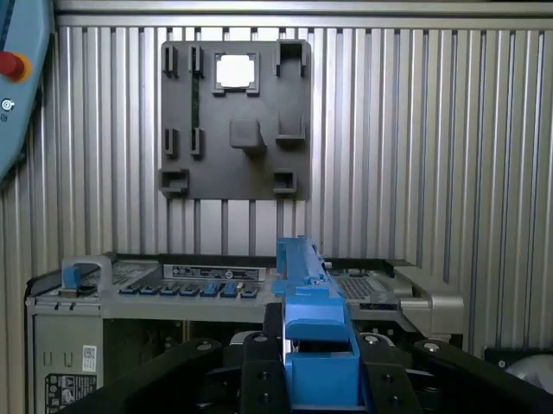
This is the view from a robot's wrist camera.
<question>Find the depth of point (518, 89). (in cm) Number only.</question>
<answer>46.9</answer>
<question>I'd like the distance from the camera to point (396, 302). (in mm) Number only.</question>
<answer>331</answer>
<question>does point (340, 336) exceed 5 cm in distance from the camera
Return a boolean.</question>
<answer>true</answer>
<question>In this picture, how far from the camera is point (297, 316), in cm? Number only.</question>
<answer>10.2</answer>
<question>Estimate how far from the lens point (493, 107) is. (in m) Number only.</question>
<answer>0.473</answer>
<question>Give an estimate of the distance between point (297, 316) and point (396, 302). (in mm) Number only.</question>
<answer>261</answer>
